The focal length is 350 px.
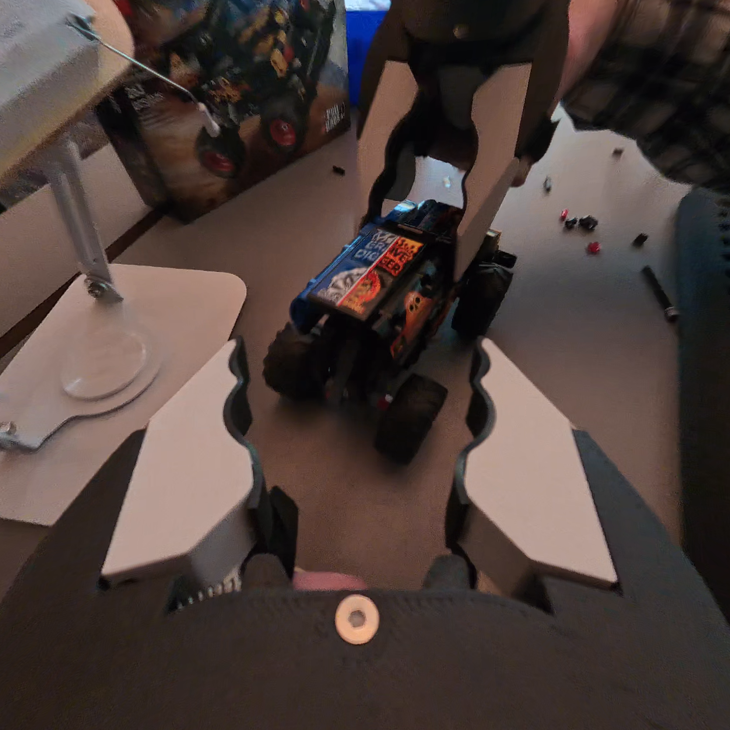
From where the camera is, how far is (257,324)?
0.991 ft

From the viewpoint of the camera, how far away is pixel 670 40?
8.37 inches

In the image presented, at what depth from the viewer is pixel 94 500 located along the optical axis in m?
0.07

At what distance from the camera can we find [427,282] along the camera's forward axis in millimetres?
183

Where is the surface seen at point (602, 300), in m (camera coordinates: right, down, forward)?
(0.204, -0.055, 0.308)

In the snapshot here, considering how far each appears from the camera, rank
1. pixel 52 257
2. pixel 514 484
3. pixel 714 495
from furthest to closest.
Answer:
pixel 52 257 → pixel 714 495 → pixel 514 484

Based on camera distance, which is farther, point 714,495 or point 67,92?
point 714,495

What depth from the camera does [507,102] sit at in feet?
0.58

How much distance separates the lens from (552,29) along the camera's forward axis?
166 mm

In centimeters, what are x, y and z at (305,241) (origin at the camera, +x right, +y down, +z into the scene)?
(-6.1, -12.4, 35.9)

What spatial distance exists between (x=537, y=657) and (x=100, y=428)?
0.29 metres

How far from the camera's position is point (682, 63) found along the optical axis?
0.716 ft

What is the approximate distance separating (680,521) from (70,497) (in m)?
0.38

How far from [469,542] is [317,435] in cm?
18.6

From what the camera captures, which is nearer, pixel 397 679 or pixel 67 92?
pixel 397 679

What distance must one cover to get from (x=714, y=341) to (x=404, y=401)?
0.788 ft

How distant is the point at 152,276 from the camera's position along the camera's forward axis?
1.086 ft

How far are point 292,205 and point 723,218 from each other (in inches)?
16.30

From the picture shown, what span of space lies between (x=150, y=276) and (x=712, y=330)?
46.7 cm

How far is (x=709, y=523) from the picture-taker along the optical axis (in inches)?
7.83

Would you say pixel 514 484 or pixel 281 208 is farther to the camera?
pixel 281 208

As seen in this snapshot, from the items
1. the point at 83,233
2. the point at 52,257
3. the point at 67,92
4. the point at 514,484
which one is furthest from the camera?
the point at 52,257

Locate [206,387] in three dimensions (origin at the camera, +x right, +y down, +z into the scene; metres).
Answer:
(-0.046, 0.007, 0.101)
